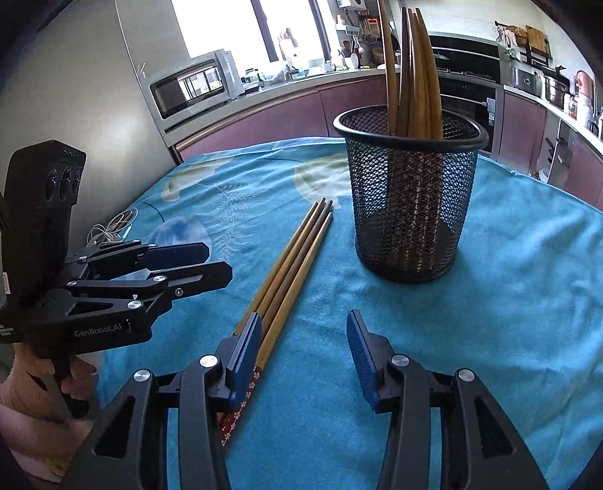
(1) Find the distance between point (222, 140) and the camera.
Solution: 0.677 m
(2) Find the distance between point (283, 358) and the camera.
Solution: 0.130 m
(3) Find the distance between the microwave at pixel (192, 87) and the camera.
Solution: 0.632 m
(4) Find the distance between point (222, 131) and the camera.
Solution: 0.660 m
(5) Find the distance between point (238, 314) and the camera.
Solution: 0.160 m
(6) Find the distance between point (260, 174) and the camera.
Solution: 0.308 m
